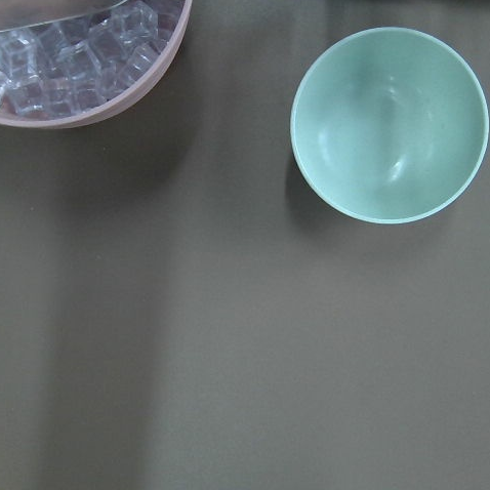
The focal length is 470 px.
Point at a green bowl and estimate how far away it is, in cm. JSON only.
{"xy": [391, 120], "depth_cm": 37.8}
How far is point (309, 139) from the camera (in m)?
0.359
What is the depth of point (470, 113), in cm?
33.9
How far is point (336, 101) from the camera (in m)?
0.373
